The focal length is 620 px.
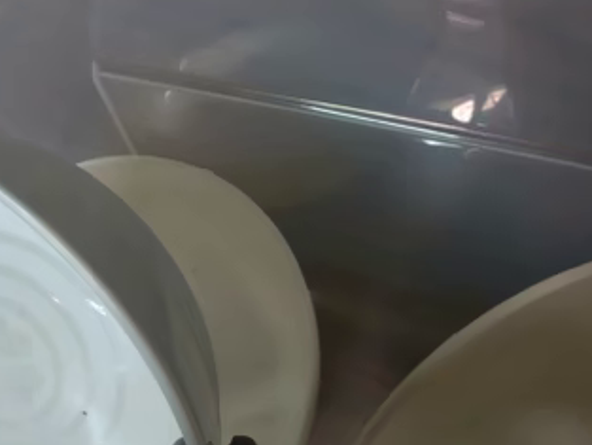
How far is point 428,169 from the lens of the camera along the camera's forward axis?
0.771ft

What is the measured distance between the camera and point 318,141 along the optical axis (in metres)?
0.246

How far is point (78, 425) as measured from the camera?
0.457 ft

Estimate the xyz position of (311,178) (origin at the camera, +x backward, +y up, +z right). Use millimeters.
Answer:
(-241, 16, 5)

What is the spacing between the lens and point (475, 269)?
219mm

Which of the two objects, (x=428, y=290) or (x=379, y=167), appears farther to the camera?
(x=379, y=167)

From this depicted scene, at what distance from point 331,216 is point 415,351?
5.7 cm

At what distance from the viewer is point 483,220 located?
22.5cm

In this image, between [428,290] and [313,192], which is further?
[313,192]

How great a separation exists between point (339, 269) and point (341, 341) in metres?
0.026

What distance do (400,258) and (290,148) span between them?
61mm

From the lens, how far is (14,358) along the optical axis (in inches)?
5.35

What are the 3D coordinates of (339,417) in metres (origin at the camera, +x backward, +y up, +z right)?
(-0.206, -0.065, 0.014)

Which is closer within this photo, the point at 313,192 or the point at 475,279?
the point at 475,279

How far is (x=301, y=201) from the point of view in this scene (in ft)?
0.780

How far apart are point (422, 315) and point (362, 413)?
3.9 cm

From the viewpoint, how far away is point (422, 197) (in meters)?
0.231
